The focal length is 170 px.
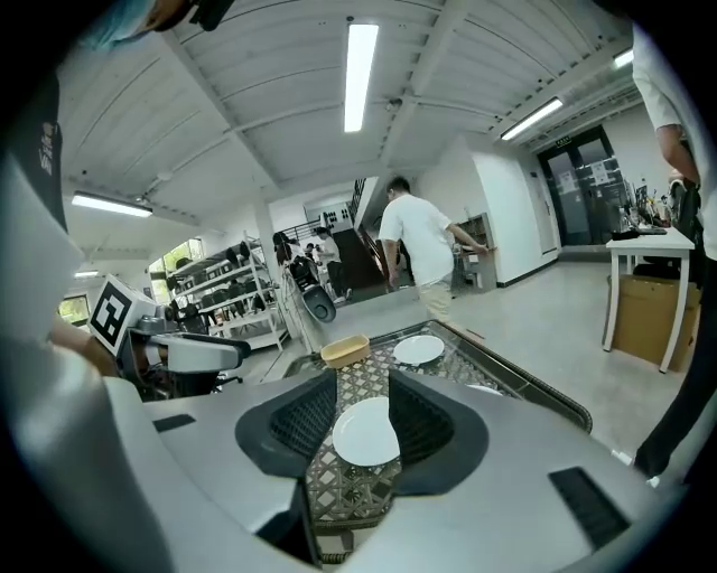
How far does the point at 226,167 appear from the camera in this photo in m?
1.731

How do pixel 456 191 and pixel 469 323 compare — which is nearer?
pixel 469 323

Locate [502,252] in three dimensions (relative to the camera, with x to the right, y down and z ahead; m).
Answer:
(2.375, -0.600, 2.339)

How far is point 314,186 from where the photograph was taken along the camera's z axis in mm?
2757

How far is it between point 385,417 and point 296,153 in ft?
10.249

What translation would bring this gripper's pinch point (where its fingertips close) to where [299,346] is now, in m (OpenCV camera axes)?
(-0.994, 0.894, 2.444)

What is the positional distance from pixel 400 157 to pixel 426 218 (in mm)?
2723

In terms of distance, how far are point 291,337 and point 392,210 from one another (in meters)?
2.789

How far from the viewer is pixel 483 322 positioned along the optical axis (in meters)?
1.682

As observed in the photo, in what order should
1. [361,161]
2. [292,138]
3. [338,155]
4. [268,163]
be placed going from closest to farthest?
[292,138]
[268,163]
[338,155]
[361,161]

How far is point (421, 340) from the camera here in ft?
1.754

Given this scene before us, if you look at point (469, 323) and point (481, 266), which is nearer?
point (469, 323)

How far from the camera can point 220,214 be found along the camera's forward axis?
8.455 feet

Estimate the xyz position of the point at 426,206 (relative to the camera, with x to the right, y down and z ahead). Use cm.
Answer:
(47.5, -60.1, 113.1)

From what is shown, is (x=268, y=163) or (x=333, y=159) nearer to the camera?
(x=268, y=163)

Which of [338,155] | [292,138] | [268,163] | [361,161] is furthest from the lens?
[361,161]

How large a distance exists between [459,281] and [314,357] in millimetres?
3488

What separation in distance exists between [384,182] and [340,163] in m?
1.171

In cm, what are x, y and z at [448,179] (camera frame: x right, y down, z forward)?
(176.8, -220.8, 287.3)

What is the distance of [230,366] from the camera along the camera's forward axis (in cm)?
13.3

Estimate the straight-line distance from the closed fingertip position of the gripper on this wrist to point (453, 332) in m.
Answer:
0.541

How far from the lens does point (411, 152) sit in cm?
270.3

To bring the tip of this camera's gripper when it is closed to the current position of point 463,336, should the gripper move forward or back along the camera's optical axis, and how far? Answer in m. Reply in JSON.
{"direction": "forward", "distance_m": 0.381}

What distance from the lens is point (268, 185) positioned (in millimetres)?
2620

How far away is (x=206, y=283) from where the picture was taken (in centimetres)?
221.3

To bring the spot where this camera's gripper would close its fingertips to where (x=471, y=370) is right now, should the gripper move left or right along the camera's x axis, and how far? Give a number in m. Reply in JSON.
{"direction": "right", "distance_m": 0.273}

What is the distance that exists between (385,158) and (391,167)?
31.7 cm
